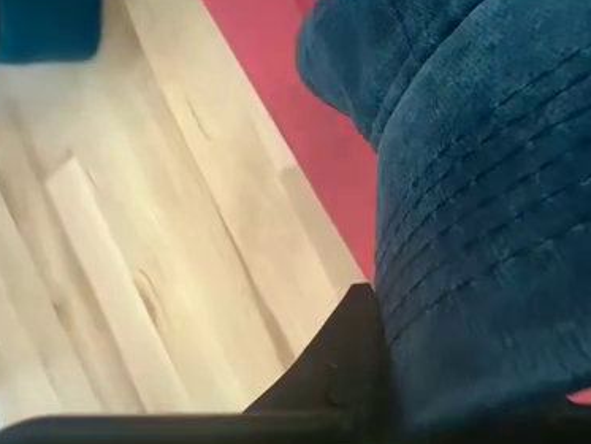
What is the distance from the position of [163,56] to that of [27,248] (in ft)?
0.658

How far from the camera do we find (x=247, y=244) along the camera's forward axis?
301 mm

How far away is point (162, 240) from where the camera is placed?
1.097 ft

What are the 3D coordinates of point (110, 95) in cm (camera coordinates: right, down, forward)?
(-11.7, -8.0, 33.5)

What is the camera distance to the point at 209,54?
0.954ft

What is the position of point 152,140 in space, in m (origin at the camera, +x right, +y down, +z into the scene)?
(-0.087, -0.050, 0.323)

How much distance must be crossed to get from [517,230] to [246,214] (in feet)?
0.796

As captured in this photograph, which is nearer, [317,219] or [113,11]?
[317,219]

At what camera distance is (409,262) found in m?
0.080

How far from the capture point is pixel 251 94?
0.924ft

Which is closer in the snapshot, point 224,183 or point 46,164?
point 224,183

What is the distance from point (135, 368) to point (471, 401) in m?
0.348

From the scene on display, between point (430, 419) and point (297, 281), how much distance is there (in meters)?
0.222

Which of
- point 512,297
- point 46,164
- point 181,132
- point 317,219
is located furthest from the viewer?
point 46,164

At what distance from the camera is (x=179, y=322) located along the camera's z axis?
340 millimetres

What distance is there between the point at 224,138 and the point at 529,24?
23.9 cm

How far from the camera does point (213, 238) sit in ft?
1.028

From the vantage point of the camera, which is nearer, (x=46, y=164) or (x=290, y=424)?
(x=290, y=424)

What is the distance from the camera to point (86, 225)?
368 mm

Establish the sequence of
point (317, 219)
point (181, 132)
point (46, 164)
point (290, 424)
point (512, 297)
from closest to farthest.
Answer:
point (290, 424), point (512, 297), point (317, 219), point (181, 132), point (46, 164)

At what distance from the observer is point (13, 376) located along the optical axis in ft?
1.479

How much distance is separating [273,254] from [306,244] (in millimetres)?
23

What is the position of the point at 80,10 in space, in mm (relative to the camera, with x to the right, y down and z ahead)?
(-126, -125, 310)
